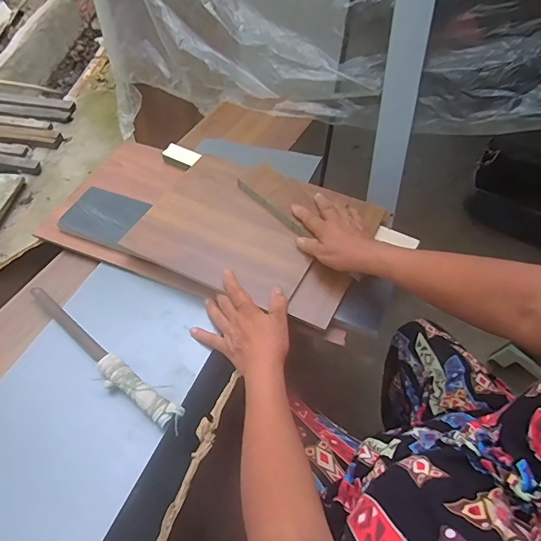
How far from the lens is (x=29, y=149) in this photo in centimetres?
171.4

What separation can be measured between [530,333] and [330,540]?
0.785 ft

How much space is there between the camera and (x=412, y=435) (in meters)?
0.466

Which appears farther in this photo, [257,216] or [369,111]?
[369,111]

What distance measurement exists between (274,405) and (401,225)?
1.179m

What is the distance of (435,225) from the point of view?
152.7 cm

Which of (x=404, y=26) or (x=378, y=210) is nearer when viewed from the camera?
(x=378, y=210)

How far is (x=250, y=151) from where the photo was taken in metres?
0.846

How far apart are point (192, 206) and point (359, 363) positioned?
709mm

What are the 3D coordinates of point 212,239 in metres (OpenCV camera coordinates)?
(-0.087, -0.047, 0.660)

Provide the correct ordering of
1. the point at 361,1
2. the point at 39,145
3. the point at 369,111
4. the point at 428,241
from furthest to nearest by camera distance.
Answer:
the point at 39,145
the point at 428,241
the point at 369,111
the point at 361,1

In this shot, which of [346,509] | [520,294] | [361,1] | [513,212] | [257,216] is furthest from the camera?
[513,212]

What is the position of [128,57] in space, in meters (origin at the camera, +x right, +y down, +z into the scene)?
(-0.388, -0.581, 1.192)

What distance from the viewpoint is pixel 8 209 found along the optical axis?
154.6cm

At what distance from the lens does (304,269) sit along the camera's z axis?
627 millimetres

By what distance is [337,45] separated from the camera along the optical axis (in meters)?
0.885

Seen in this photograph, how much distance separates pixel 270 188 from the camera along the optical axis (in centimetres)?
70.0

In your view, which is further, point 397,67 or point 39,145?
point 39,145

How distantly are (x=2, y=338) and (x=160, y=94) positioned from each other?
95.0 centimetres

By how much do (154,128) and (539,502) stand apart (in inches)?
55.91

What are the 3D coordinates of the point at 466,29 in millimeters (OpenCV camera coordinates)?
(366, -448, 815)

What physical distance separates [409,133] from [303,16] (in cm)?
32.1

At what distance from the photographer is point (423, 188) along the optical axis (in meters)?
1.539
